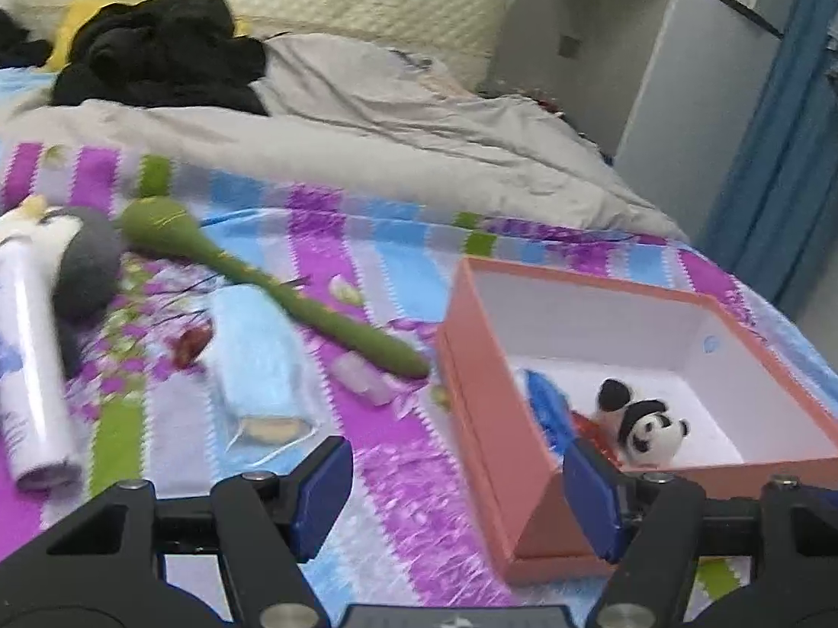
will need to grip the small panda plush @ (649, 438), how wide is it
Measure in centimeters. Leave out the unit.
6.0
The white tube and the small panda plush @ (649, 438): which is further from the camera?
small panda plush
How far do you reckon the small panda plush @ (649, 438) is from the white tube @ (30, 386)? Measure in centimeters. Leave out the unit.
52.7
